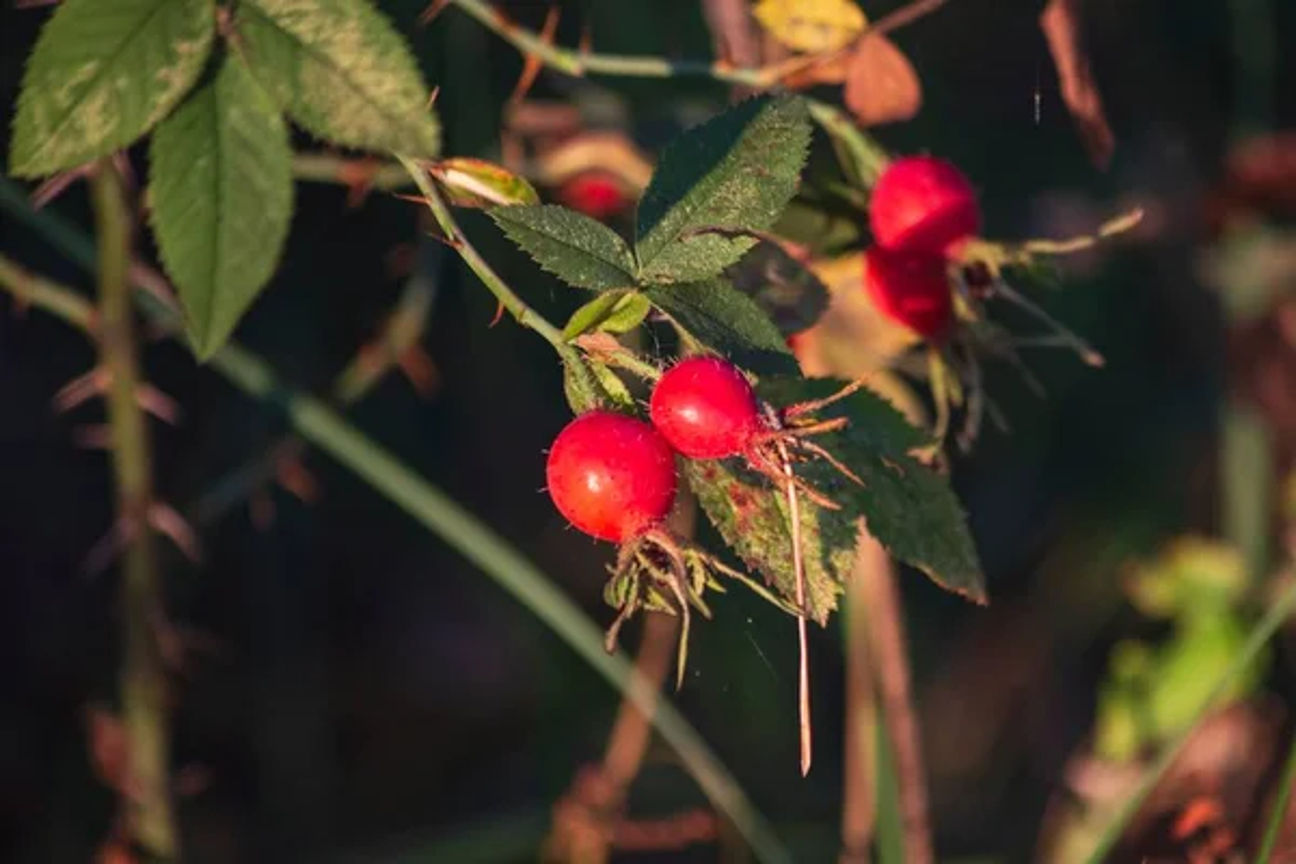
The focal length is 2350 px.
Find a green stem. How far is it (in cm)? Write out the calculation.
Location: (130, 523)
Edge pixels: (104, 160), (156, 854)
Size in pixels = √((156 - 104)² + (854 - 160)²) = 696 px
Actual size ≈ 10.0 cm
Distance = focal length × actual size / size in pixels = 2350 × 10.0 / 696 = 33.8 cm
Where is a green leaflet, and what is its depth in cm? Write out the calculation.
Location: (221, 199)
Edge pixels: (210, 355), (232, 55)
Size in pixels = √((232 - 210)² + (355 - 55)²) = 301 px
Actual size ≈ 3.3 cm
Distance = focal length × actual size / size in pixels = 2350 × 3.3 / 301 = 25.8 cm
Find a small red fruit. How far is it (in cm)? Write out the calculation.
Location: (612, 476)
Edge pixels: (564, 428), (659, 521)
Size in pixels = √((659 - 564)² + (521 - 428)²) = 133 px
Actual size ≈ 1.3 cm
Distance = focal length × actual size / size in pixels = 2350 × 1.3 / 133 = 23.0 cm
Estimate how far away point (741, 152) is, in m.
0.24
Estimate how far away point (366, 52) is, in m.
0.26
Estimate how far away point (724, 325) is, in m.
0.23
